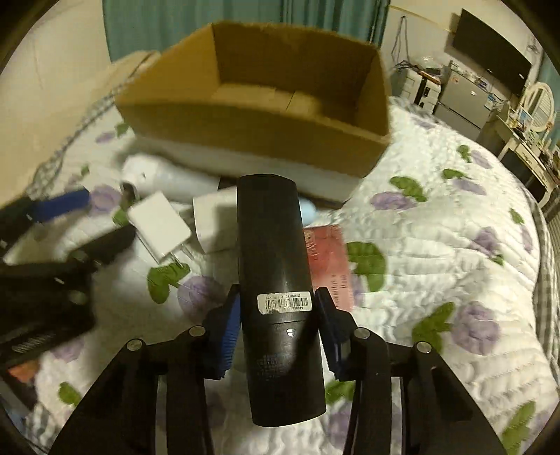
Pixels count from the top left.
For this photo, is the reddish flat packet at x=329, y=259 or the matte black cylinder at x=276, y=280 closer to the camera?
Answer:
The matte black cylinder.
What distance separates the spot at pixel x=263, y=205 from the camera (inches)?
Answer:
Roughly 4.8 in.
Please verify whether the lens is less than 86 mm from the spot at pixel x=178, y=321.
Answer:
No.
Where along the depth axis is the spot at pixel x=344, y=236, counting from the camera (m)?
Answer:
Roughly 0.171 m.
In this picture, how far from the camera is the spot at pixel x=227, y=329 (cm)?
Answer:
Roughly 7.9 cm.
